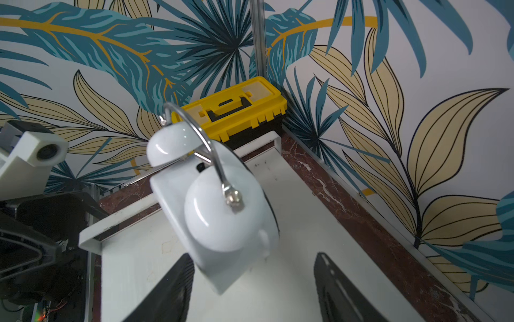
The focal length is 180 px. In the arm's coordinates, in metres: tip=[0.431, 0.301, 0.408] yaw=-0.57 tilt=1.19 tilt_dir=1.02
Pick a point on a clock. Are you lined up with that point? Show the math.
Clock: at (219, 212)
Spot straight below the gripper: (258, 283)
Error right in the image ≈ -0.014 m
Error up in the image ≈ 0.012 m
Image right, in the arm's axes = (cos(yaw), sin(yaw)) = (cos(-0.57), sin(-0.57)) = (0.842, -0.540)
Image up, in the arm's axes = (-sin(yaw), cos(yaw)) = (0.540, 0.842)
Move = error right * image right + error up * image up = -0.014 * (0.842, -0.540) + 0.012 * (0.540, 0.842) = (-0.005, 0.018) m
New position = tip + move = (0.431, 0.301) + (-0.005, 0.018) = (0.426, 0.319) m
Distance to move = sqrt((-0.005)^2 + 0.018^2) = 0.019 m
Lined up (within 0.02 m)? 0.019 < 0.02, so yes
